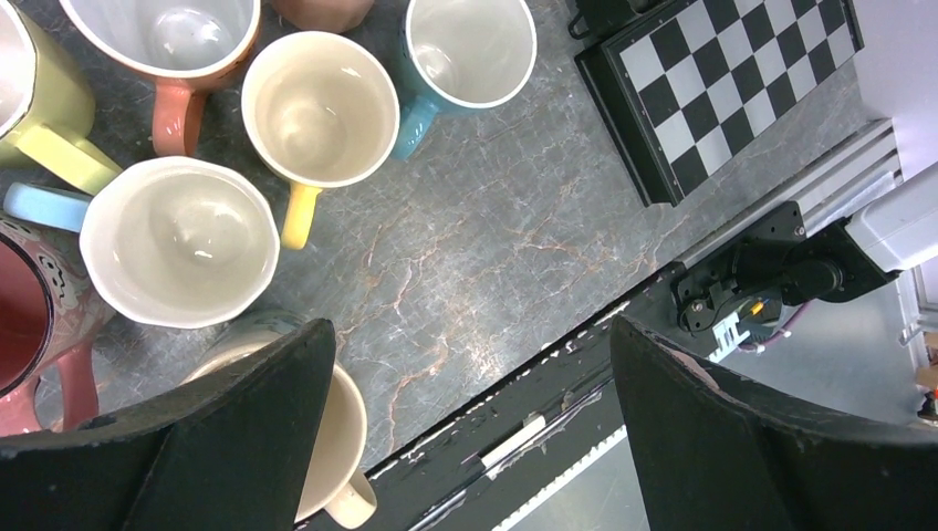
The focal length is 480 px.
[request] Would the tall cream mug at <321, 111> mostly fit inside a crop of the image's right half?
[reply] no
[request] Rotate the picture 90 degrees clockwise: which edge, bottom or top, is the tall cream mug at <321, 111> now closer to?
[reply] top
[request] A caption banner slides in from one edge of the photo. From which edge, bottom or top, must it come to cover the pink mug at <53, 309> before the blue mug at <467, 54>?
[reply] bottom
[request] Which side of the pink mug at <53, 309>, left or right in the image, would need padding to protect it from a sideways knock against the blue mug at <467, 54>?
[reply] right
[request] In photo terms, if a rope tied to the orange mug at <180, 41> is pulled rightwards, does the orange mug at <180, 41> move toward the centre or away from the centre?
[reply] toward the centre
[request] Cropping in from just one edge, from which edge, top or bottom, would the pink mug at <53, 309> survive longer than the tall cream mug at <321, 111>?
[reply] top
